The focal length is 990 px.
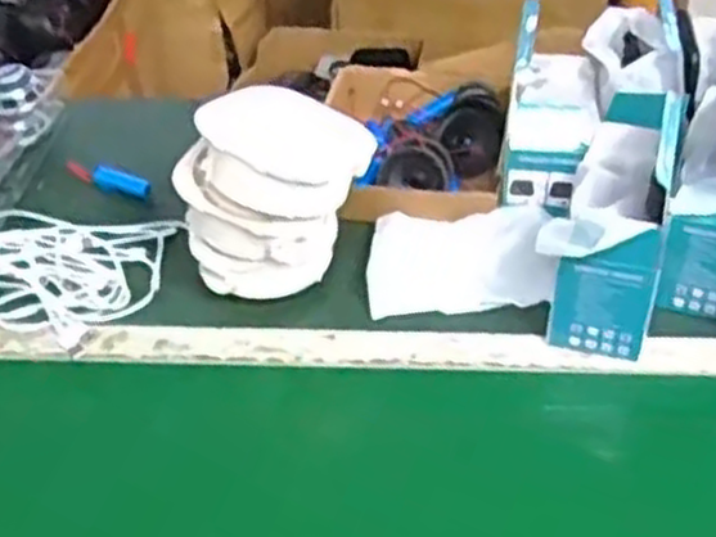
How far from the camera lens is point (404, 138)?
1.057m

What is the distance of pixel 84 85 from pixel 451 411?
88.7 centimetres

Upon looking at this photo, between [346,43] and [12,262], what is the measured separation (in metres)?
1.155

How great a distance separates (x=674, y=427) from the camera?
92.4 centimetres

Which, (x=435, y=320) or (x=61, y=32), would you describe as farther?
(x=61, y=32)

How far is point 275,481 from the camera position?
0.985m

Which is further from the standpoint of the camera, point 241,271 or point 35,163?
point 35,163

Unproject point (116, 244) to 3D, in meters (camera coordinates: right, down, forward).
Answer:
(-0.248, -0.024, 1.026)

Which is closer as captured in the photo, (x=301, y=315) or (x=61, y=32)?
(x=301, y=315)

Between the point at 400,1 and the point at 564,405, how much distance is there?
1263mm

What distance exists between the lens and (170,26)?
186.7 centimetres

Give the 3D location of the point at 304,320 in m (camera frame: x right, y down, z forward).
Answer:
(-0.051, 0.049, 0.939)

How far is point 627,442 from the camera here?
923mm

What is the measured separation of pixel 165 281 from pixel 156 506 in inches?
8.79

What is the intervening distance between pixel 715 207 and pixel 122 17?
1116 millimetres

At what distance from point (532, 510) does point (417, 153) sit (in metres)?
0.379

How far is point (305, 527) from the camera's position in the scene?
3.181ft

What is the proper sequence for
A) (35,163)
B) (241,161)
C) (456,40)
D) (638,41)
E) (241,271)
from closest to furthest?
(241,161), (241,271), (638,41), (35,163), (456,40)

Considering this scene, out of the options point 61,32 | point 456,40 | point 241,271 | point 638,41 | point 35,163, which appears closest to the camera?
point 241,271

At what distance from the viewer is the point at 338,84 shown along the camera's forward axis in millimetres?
1157

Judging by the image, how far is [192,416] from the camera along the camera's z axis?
100.0cm

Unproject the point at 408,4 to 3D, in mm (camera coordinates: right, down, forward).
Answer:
(102, -538, 2017)

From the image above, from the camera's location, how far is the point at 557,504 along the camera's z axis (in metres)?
0.899
